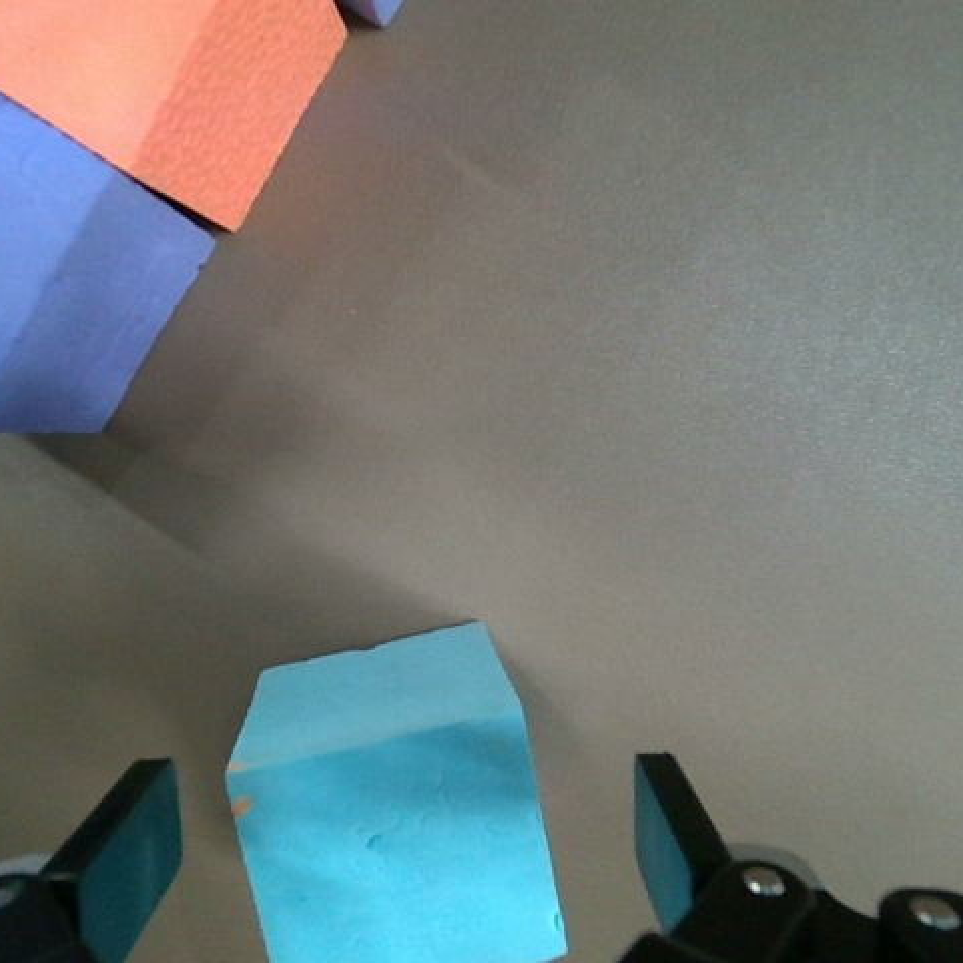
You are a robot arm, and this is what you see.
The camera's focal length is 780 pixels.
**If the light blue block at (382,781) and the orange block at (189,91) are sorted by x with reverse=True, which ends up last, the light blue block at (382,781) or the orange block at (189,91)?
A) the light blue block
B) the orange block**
B

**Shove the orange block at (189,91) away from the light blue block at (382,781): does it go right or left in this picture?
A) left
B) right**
A

